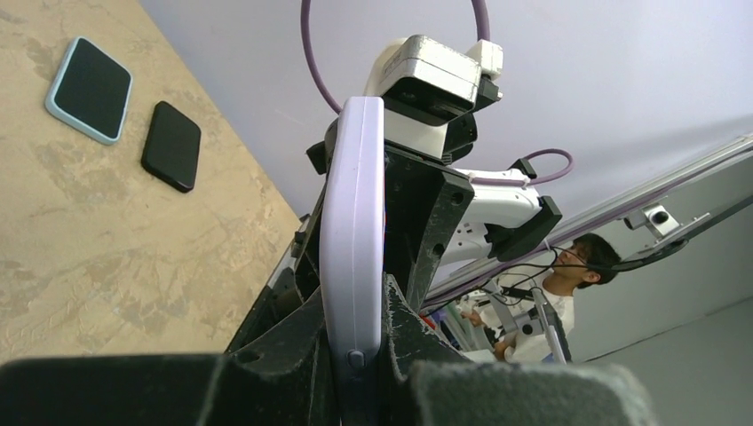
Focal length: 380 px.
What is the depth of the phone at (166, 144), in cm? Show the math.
True size ≈ 7.9 cm
Edges: (147, 139), (198, 153)
Apparent size = √((198 − 147)² + (153 − 139)²) = 53 px
Depth = focal length × true size / apparent size = 380 × 7.9 / 53 = 56.6 cm
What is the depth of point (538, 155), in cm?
74.5
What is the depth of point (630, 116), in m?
0.717
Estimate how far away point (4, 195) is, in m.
0.332
